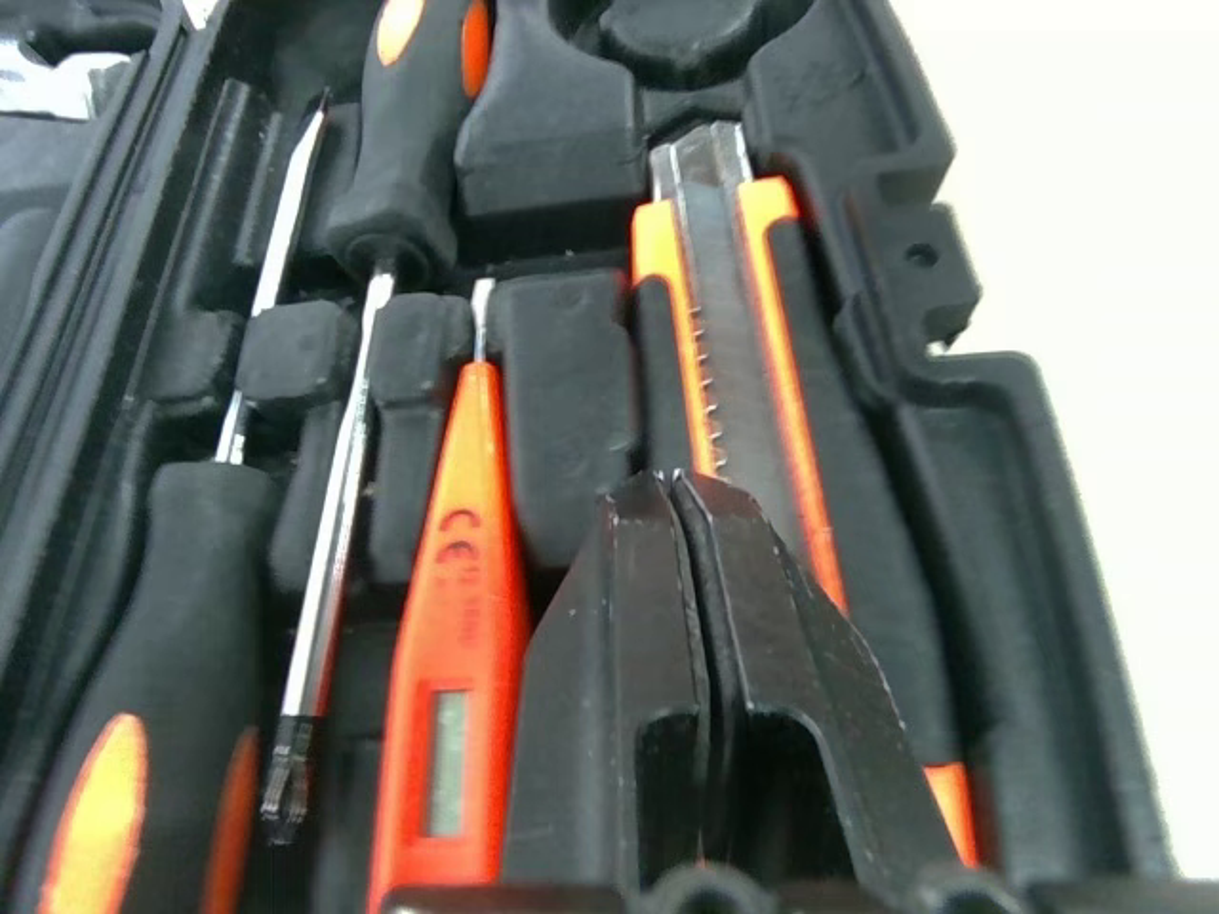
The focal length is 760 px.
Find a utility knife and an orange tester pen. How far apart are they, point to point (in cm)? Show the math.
Utility knife: pixel (732, 362), depth ≈ 11.3 cm
Orange tester pen: pixel (459, 627), depth ≈ 9.6 cm
Difference across the image ≈ 5.2 cm
Depth difference = 11.3 − 9.6 = 1.7 cm
Total distance = √(difference across the image² + depth difference²) = √(5.2² + 1.7²) = 5.5 cm
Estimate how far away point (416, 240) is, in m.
0.13
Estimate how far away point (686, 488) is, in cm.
9.0
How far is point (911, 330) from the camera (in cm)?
10.4
